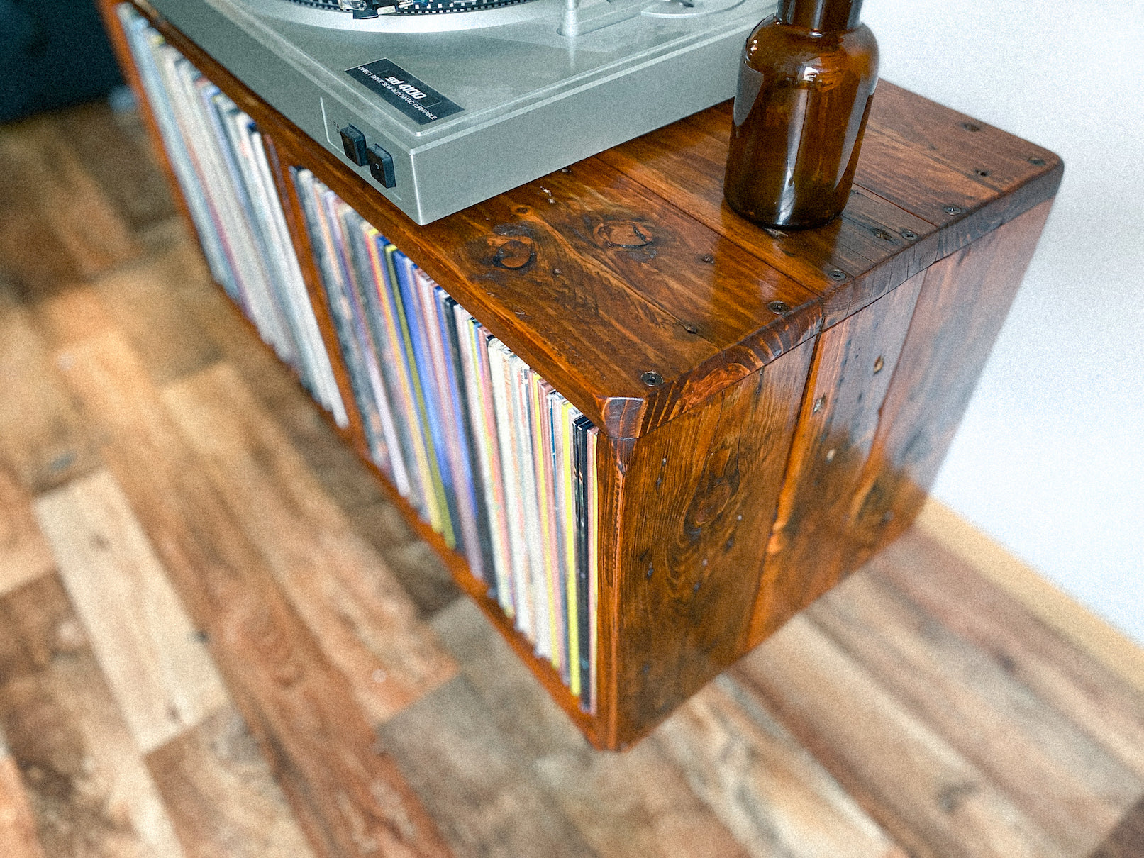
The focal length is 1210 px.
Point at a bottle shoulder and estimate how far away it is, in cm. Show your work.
Position in the image: (810, 49)
Opposite edges: (744, 46), (877, 53)
Span in pixels = √((877 - 744)² + (53 - 46)²) = 133 px
Real span ≈ 9.3 cm
Depth = focal length × real span / span in pixels = 1210 × 9.3 / 133 = 84.6 cm
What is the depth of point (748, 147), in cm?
88.3
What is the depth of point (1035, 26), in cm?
105.5
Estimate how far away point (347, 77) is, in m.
0.949
